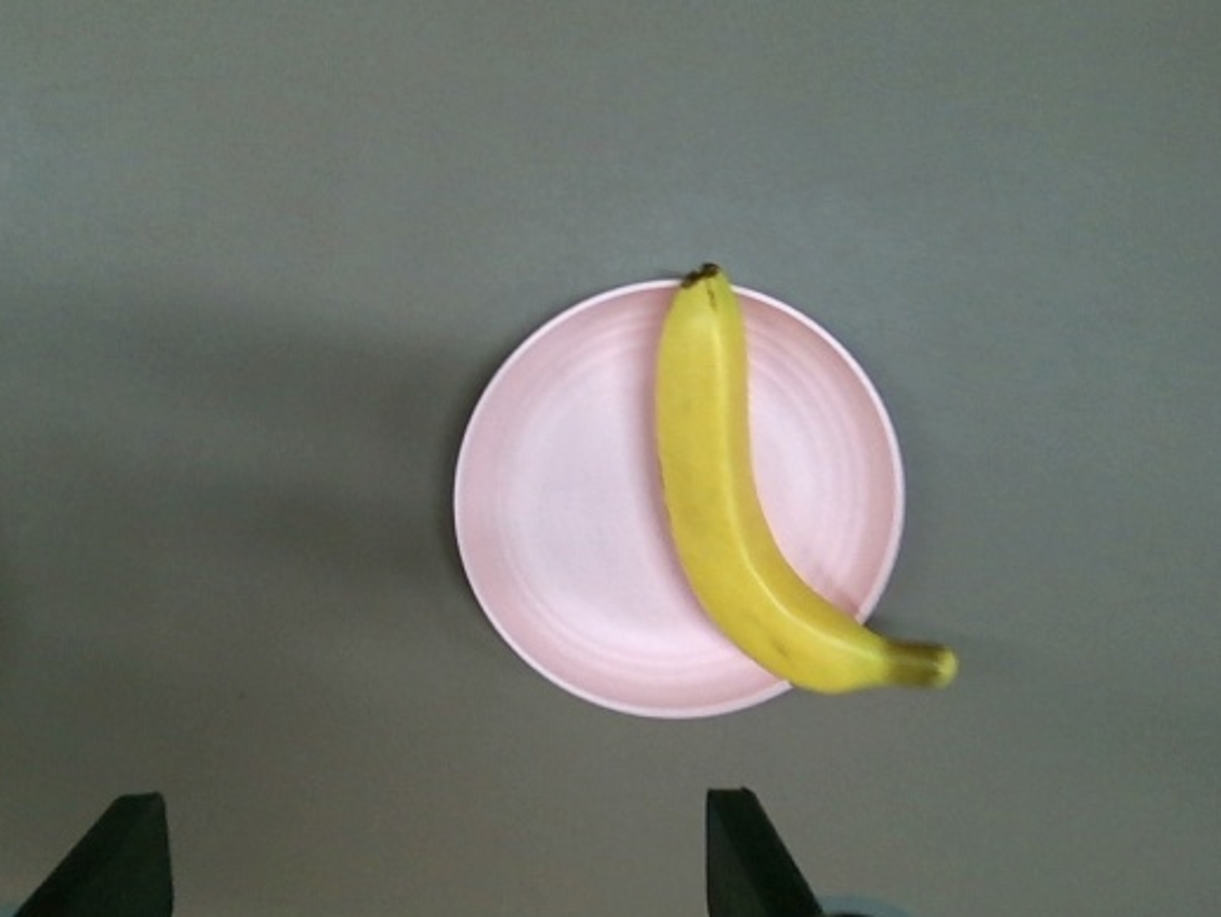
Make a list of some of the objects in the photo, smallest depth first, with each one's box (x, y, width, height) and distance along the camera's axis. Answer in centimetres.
yellow banana: [655, 264, 302, 429]; 38.4 cm
pink plate: [455, 281, 450, 436]; 42.2 cm

